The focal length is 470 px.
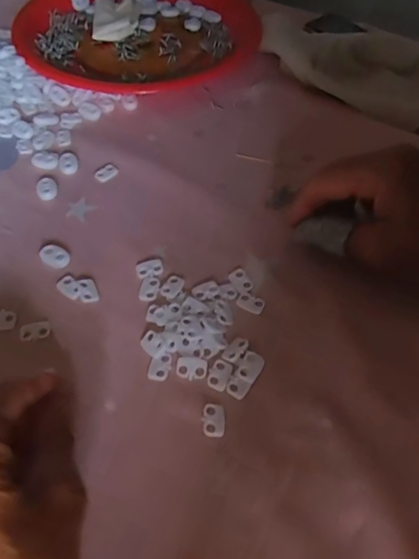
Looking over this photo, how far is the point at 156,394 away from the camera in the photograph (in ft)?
0.909

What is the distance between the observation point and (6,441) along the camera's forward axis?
195mm

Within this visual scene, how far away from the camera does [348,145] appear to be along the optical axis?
0.399 meters

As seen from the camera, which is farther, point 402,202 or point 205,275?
point 205,275

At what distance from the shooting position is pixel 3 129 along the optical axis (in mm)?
413

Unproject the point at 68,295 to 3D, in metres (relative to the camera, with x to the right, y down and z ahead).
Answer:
(-0.095, 0.010, 0.315)

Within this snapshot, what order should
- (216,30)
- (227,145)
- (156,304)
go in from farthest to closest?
1. (216,30)
2. (227,145)
3. (156,304)

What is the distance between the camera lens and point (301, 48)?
1.481ft

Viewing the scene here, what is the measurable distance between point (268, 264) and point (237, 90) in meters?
0.216

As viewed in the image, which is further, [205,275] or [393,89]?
[393,89]

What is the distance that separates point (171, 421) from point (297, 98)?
31.5cm

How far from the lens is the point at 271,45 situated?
45.9 centimetres

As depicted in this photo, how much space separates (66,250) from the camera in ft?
1.100

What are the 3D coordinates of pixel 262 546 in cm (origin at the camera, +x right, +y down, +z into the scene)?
(2.6, 13.1, 23.3)

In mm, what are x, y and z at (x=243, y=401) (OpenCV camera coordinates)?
(20, 71, 275)

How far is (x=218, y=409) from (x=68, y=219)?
7.29 inches

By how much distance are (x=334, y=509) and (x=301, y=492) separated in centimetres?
1.8

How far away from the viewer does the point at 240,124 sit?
1.404 ft

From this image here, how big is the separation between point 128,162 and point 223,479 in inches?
10.33

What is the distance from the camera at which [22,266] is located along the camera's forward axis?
330 millimetres

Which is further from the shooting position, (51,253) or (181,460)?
(51,253)

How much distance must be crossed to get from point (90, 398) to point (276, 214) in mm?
193

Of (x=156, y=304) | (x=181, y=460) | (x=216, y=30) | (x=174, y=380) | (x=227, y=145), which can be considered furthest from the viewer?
(x=216, y=30)
